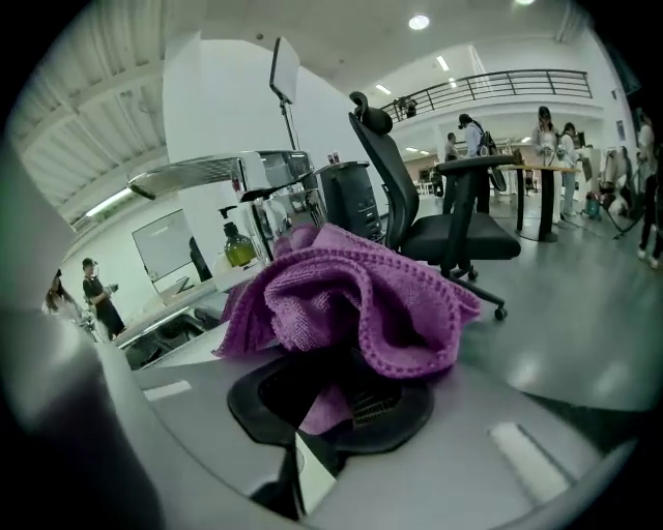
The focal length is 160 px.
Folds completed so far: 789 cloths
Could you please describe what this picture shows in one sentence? A wide-angle view from a gripper shows a bunched-up purple cloth close to the camera, with a black office chair, a table and several people in a large, bright indoor space behind it.
which of pixel 384,139 and the office chair at 461,238 does the camera see from farther away pixel 384,139
Pixel 406,234 is it farther from camera than pixel 456,217? Yes or no? yes
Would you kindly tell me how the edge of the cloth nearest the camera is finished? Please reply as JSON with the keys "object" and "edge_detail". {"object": "cloth", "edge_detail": "visible stitching along the border"}
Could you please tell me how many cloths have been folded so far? 789 cloths
